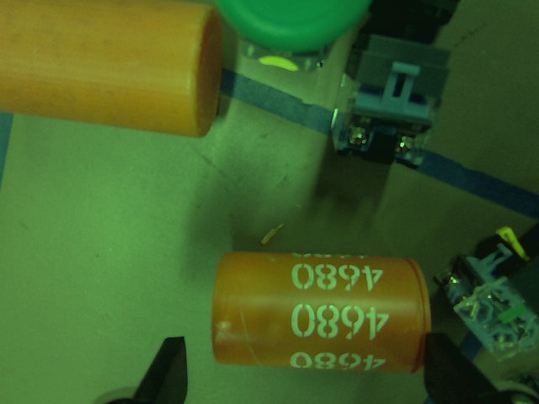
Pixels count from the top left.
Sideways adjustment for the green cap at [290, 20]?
0.3 in left
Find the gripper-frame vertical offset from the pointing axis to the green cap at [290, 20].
4.1 in up
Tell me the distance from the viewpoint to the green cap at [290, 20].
about 3.3 in
